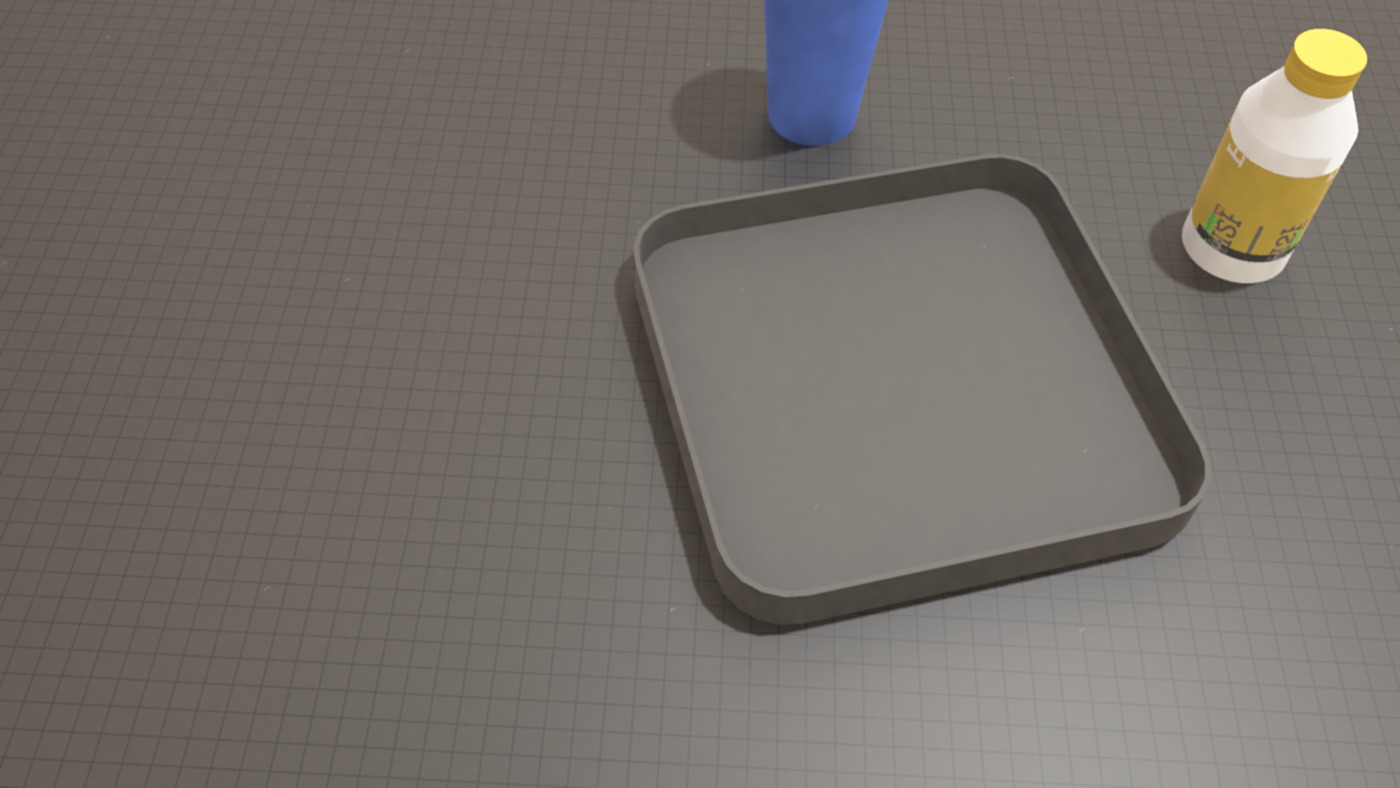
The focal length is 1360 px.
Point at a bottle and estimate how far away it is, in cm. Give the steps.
Position in the image: (1276, 161)
Edge pixels: (1213, 274), (1343, 34)
Span in pixels = √((1343 − 1213)² + (274 − 34)²) = 273 px
Real span ≈ 12.7 cm
Distance from the camera = focal length × real span / span in pixels = 1360 × 12.7 / 273 = 63.3 cm
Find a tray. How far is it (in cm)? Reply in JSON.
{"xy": [907, 387], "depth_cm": 62.1}
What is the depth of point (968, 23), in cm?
77.7
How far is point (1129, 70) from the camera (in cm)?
75.6
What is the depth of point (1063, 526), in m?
0.58
